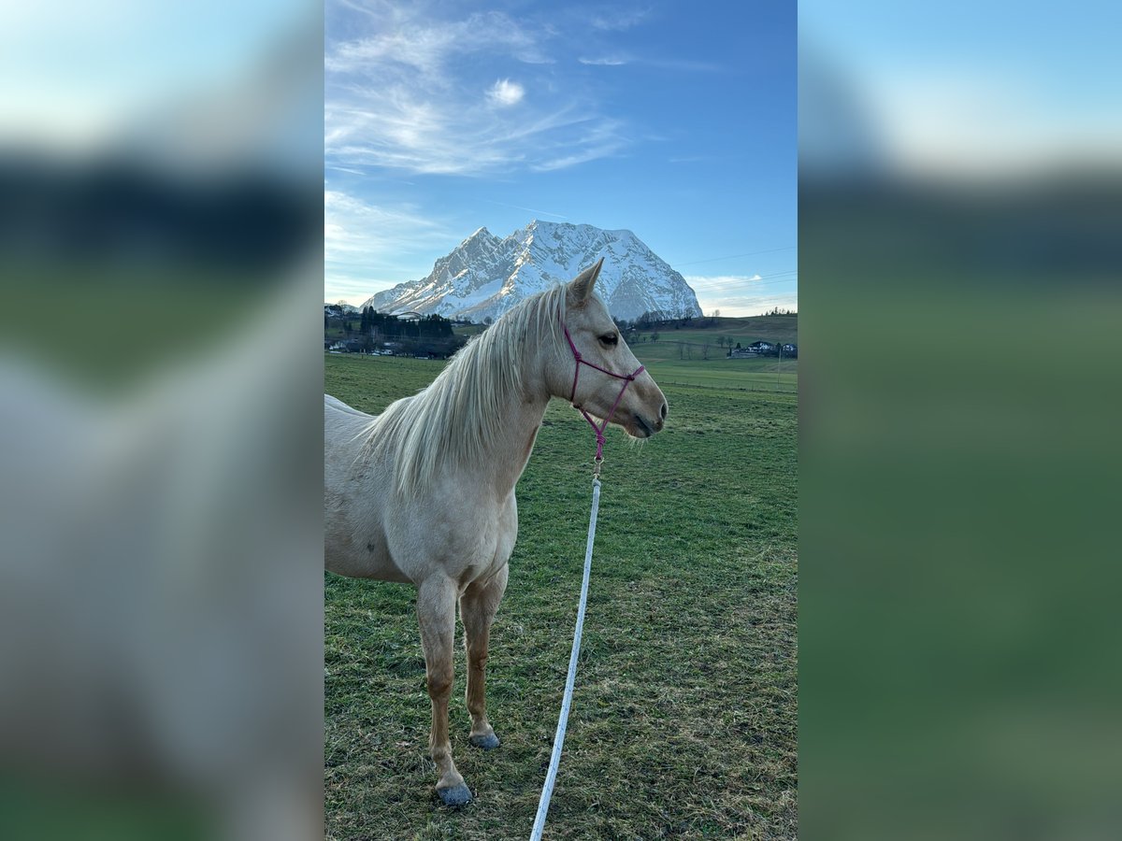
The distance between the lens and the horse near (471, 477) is 2.52 m.
